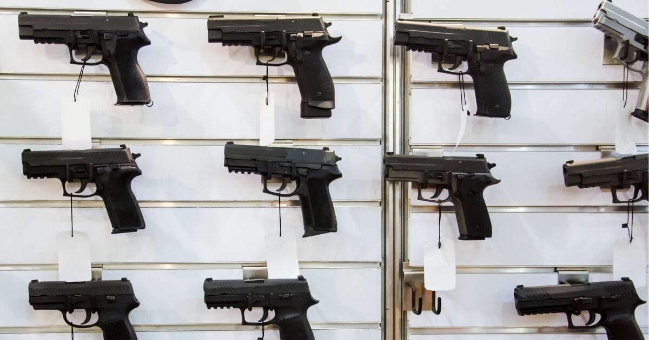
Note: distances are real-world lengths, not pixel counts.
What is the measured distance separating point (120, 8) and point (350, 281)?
186 centimetres

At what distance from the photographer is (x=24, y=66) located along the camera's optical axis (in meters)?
2.54

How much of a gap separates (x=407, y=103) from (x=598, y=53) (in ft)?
3.49

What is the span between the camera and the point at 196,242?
8.61 feet

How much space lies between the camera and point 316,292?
266 cm

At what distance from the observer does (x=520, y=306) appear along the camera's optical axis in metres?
2.55

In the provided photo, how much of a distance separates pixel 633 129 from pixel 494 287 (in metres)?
1.12

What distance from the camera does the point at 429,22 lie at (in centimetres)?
259

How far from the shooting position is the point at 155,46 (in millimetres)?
2576

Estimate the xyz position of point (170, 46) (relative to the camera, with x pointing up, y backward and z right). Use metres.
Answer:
(0.64, -2.58, -0.80)

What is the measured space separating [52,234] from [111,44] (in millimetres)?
1035

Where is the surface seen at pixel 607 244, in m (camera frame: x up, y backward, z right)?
(-0.41, -2.71, 1.54)

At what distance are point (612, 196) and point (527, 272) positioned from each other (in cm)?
60

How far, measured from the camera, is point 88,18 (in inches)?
95.8

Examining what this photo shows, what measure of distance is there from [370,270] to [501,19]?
59.4 inches

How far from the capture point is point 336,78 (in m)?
2.62

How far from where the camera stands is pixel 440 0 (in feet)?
8.55

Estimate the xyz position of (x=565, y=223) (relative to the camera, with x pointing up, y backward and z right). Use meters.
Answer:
(-0.29, -2.70, 1.31)
